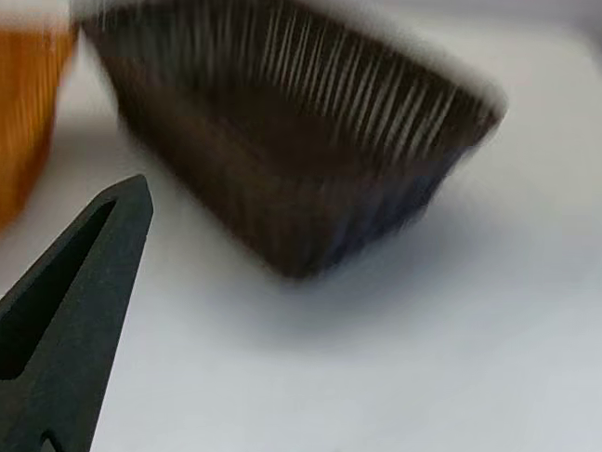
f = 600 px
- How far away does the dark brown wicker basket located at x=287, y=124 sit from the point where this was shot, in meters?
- 0.551 meters
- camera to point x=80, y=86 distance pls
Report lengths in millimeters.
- 612 millimeters
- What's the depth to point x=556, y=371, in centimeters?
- 36.6 centimeters
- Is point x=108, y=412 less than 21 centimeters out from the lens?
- nope
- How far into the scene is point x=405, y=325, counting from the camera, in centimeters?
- 38.8 centimeters
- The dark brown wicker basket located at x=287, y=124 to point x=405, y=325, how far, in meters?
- 0.240 meters
